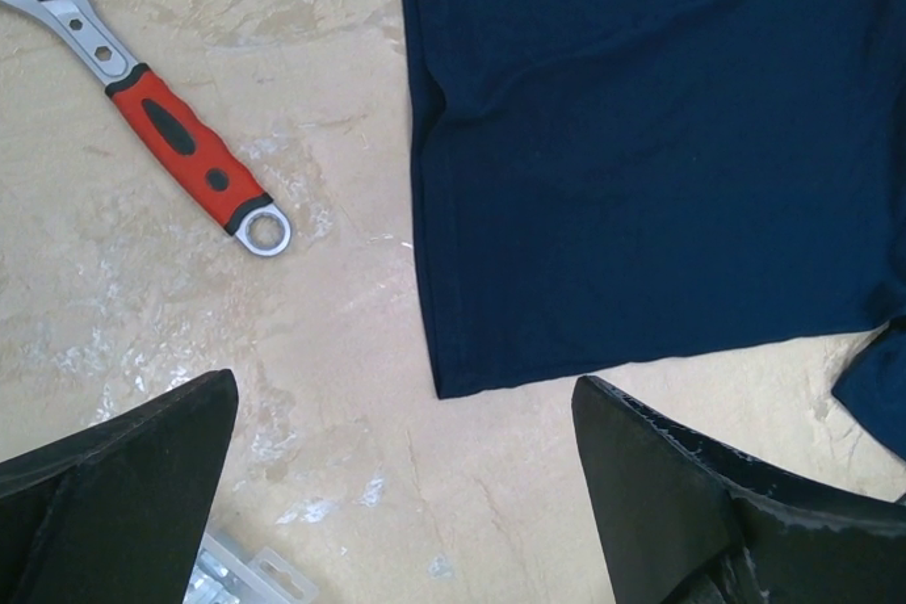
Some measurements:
Input: In a selfie-style mirrored version of this photo, is the orange-red handle on the right side? Return JSON.
Output: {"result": "yes"}
Input: From the wrist camera's view, if the gripper slides right, is it moving toward or away from the orange-red handle? Return JSON.
Output: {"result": "away from"}
